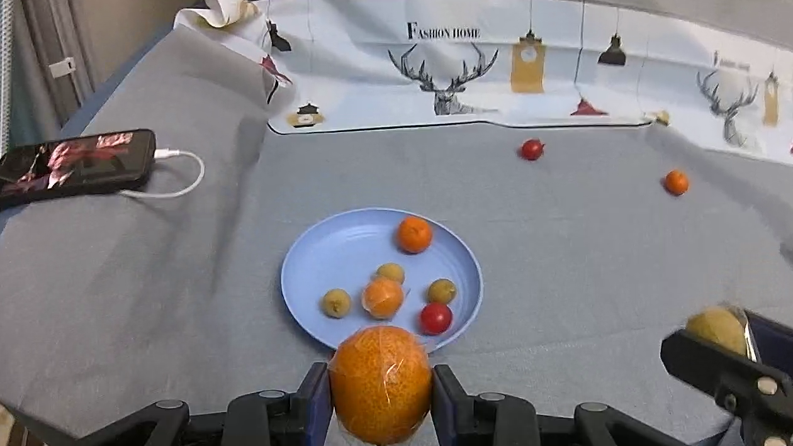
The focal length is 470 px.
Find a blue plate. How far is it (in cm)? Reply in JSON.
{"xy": [339, 251], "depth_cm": 50.0}
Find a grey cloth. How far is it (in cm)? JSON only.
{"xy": [101, 307], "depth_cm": 27.8}
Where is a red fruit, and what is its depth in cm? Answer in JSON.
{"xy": [437, 316], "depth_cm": 42.6}
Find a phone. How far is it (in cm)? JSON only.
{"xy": [105, 163], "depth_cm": 33.7}
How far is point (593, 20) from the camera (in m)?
0.684
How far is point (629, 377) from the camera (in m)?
0.406
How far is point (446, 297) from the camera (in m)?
0.449
